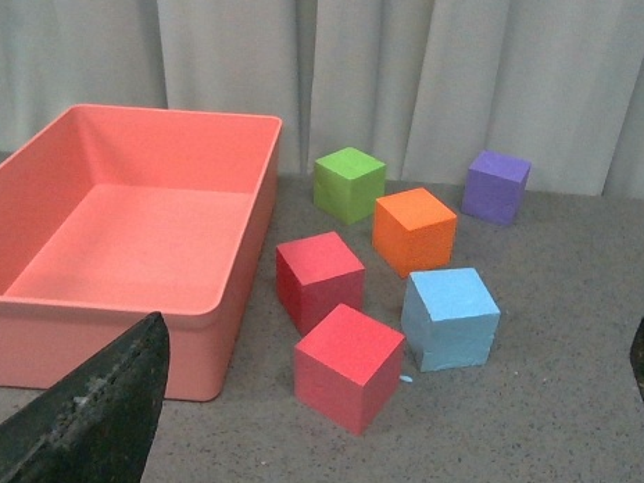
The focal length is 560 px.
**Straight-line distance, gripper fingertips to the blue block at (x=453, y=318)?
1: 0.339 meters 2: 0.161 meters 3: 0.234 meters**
1

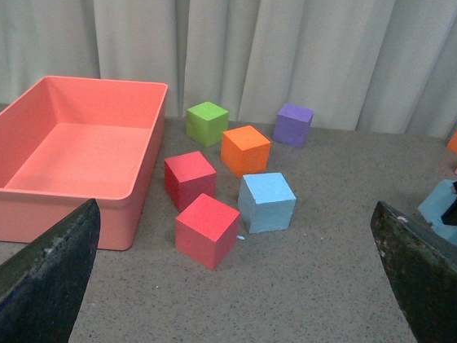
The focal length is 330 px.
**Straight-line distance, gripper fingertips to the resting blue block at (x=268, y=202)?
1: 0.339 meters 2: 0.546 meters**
1

